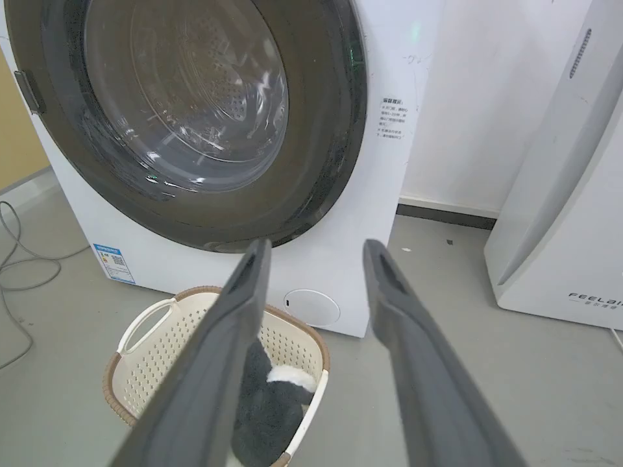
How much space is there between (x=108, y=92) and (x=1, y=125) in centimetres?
77.5

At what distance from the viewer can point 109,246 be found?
26.15 inches

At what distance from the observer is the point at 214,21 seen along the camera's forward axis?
0.385 meters

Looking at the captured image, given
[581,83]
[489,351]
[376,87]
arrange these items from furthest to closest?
[489,351] > [581,83] > [376,87]

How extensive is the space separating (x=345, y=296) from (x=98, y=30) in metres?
0.545

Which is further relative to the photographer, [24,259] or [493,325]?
[24,259]

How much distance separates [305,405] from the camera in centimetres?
49.1

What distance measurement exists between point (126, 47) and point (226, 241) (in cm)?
30.7

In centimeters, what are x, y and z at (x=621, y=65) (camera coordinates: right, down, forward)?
(43.6, -23.7, 42.4)

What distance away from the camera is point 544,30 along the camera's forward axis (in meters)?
0.650

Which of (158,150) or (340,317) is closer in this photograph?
(158,150)

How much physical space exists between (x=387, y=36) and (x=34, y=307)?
0.894m

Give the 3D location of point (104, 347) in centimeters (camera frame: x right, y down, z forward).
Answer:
(-41.9, 23.1, 64.0)

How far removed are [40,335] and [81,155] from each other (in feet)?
1.420

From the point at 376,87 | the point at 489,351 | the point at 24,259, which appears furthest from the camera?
the point at 24,259

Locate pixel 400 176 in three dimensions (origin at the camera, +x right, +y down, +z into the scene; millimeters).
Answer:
(116, -74, 411)

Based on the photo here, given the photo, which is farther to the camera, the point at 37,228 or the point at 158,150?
the point at 37,228

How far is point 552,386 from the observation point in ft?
1.976

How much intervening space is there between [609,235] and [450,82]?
46.6 cm

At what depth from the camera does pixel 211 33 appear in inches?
15.71

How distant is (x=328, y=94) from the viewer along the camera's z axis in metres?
0.338

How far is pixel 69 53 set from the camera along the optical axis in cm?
41.6

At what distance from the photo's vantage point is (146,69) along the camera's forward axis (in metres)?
0.452
